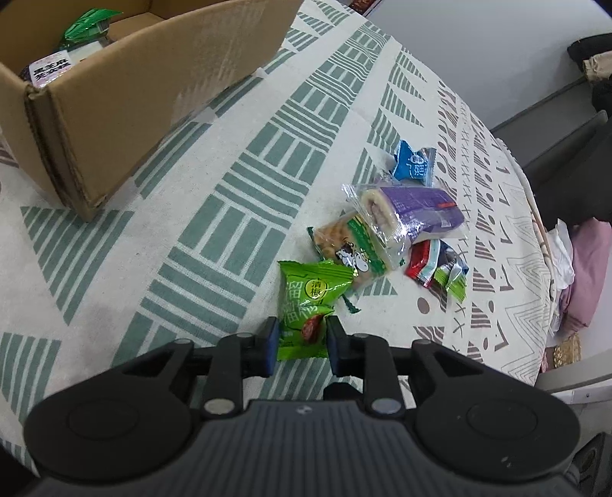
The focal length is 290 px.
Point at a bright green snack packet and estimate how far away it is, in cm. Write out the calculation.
Pixel: (313, 287)
Opposite edges: (314, 356), (316, 263)
Span in the image = sqrt((316 - 314)^2 + (356 - 263)^2) = 93 px
Physical span ≈ 5.1 cm
Distance = focal length * physical span / span in the image = 290 * 5.1 / 93 = 15.9 cm
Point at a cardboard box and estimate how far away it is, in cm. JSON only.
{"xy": [79, 133], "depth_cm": 6.6}
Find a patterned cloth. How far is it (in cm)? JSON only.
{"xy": [181, 252], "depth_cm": 14.6}
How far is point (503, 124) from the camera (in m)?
1.168
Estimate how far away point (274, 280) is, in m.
0.167
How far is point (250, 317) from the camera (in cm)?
15.5
